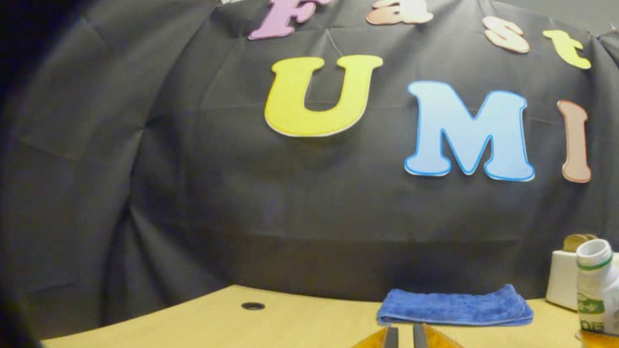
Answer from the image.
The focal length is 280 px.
Where along the depth axis is pixel x=550, y=229, counting from the camera in cm? Round it.
Answer: 50
How far does pixel x=534, y=83 lie from the point of view of this shot in cm? Round it.
Answer: 62
Need the camera-distance difference: pixel x=328, y=168 minus pixel x=584, y=310. [cm] Round it.
Answer: 61
How far is it from pixel x=584, y=310 over to pixel x=312, y=118 in cm? Round it.
Answer: 78
How far is pixel x=346, y=135 located from pixel x=534, y=83 in cm? Round it.
Answer: 67
What is the direct line distance between pixel x=550, y=229 and pixel x=328, y=168 in cm? Round it.
Answer: 67
